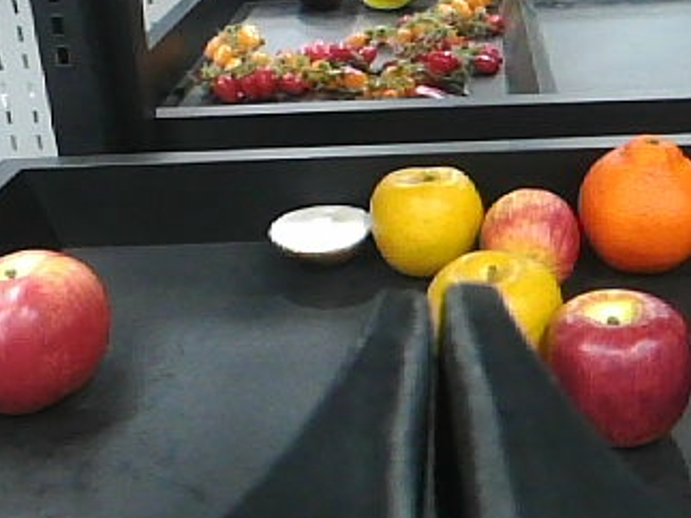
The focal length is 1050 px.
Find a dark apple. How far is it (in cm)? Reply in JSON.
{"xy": [617, 343], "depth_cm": 55.7}
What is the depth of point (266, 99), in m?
1.188
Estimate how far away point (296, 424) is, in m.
0.611
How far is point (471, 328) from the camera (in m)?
0.104
